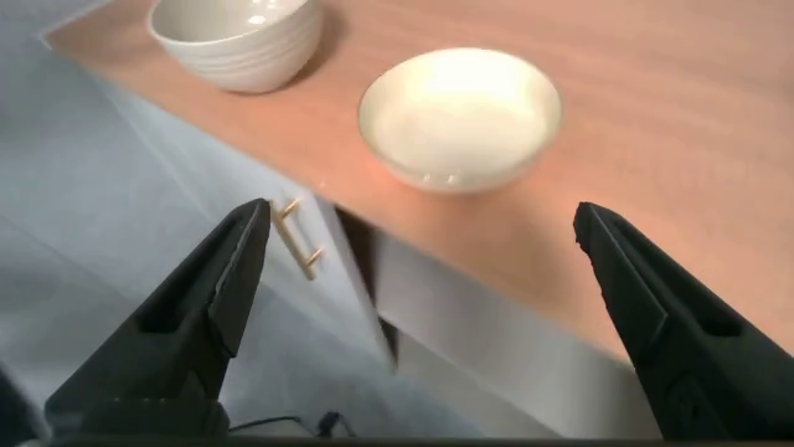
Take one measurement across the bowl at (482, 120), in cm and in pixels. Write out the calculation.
Physical size ≈ 14.2 cm
Edges: (359, 120), (560, 120)
Size in pixels = 560 - 359 = 201 px
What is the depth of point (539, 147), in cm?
27.9
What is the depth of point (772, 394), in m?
0.063
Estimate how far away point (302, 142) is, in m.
0.319
